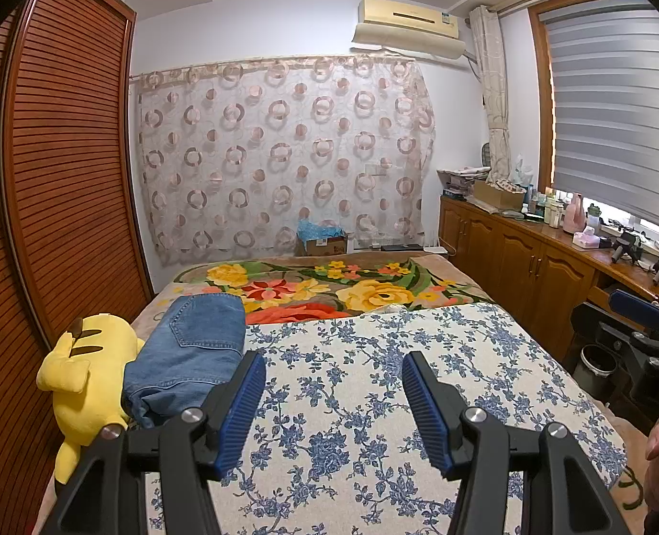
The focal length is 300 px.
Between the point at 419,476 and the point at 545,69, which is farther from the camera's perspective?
the point at 545,69

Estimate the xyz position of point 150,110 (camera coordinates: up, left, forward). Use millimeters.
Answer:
(1198, 1350, 1692)

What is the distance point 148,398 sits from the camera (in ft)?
0.898

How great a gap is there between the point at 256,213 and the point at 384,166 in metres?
1.027

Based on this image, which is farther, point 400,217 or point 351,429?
point 400,217

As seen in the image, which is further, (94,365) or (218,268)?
(218,268)

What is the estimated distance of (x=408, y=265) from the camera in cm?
151.4

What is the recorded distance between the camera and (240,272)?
4.674 ft

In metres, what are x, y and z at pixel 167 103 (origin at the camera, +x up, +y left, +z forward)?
(1.233, 1.207, 1.704)

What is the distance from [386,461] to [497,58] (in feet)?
8.366

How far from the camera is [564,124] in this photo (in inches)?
52.61

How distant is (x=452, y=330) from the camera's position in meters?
0.506

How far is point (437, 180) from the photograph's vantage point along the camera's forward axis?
227.0cm

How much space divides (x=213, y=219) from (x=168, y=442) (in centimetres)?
223.4

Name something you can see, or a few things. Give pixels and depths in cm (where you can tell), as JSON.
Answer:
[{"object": "bright floral blanket", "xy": [337, 288], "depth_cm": 129.5}, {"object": "blue-flowered white cloth", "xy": [385, 393], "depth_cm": 37.9}, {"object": "yellow plush toy", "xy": [83, 374]}, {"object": "slatted wooden wardrobe", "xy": [50, 179]}]

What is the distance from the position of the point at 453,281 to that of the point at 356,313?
56.0 centimetres

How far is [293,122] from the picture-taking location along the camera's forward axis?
1.948 metres

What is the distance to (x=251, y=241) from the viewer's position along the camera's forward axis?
86.71 inches
